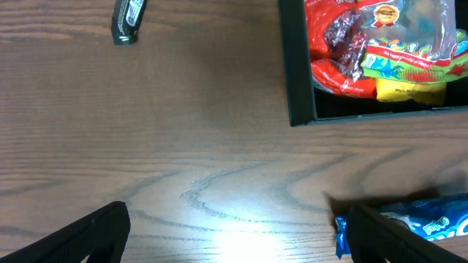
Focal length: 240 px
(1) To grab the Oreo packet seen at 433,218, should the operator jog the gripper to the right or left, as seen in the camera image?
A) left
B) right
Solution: B
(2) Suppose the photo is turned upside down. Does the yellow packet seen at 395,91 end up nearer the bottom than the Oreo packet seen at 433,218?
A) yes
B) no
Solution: A
